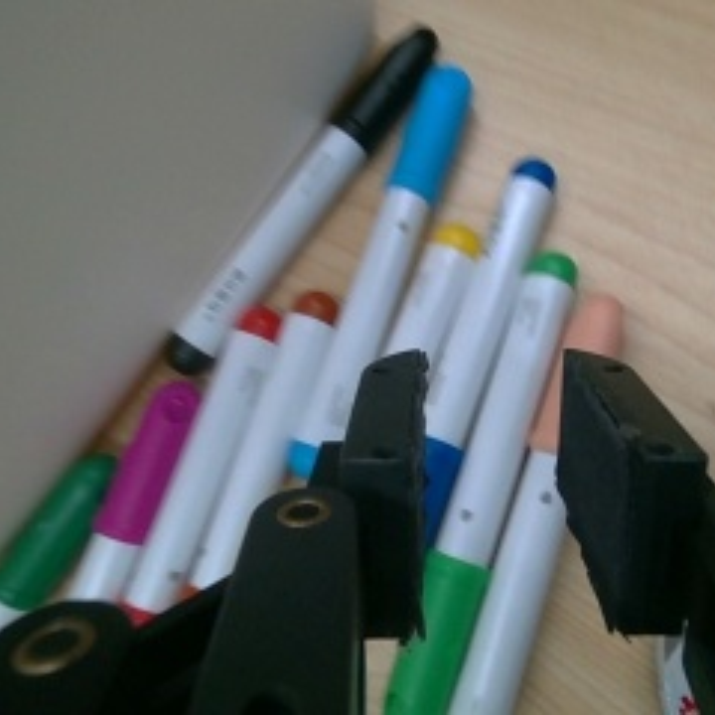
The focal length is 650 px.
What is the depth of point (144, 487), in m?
0.18
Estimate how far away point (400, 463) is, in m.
0.07
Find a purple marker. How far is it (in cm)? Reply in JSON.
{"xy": [147, 469], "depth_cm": 18.1}
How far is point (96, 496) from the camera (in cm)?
18.5
